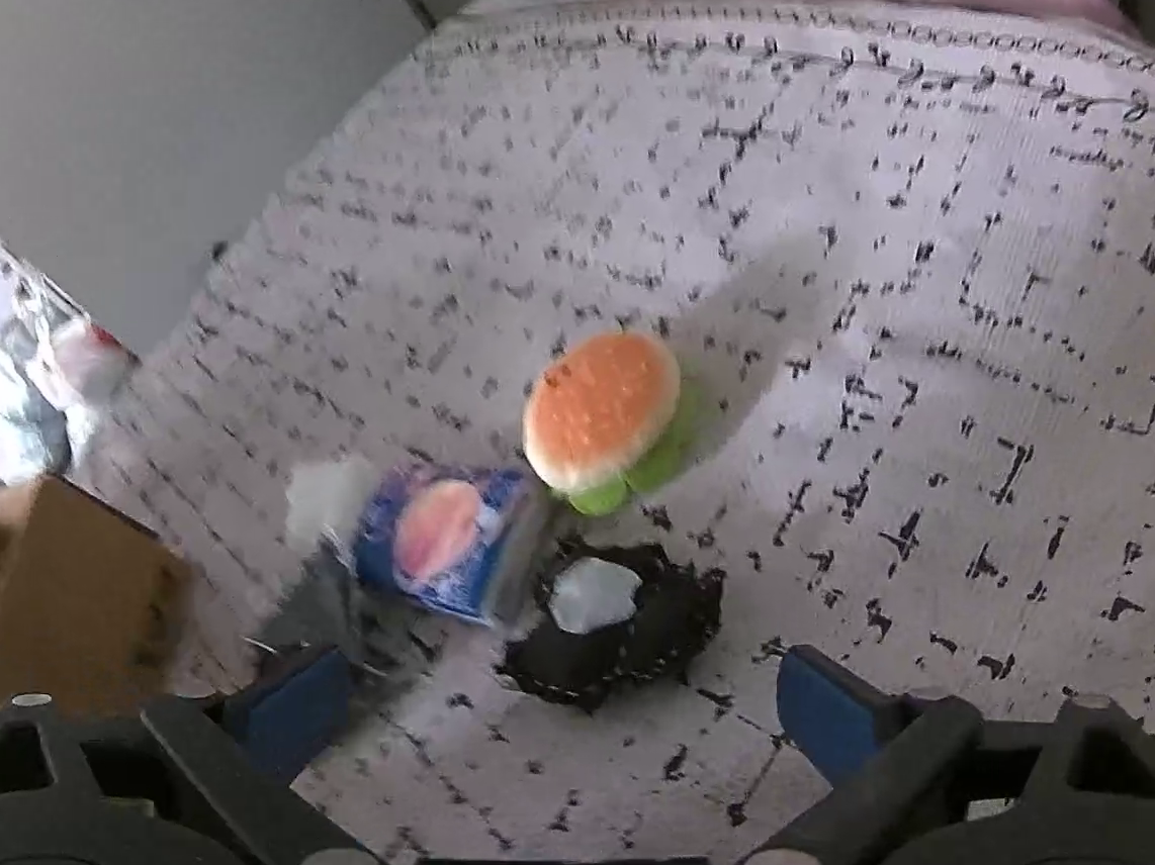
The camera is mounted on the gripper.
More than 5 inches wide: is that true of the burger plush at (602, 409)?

no

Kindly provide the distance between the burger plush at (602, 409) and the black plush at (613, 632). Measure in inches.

2.7 inches

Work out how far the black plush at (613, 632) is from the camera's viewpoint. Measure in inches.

7.8 inches

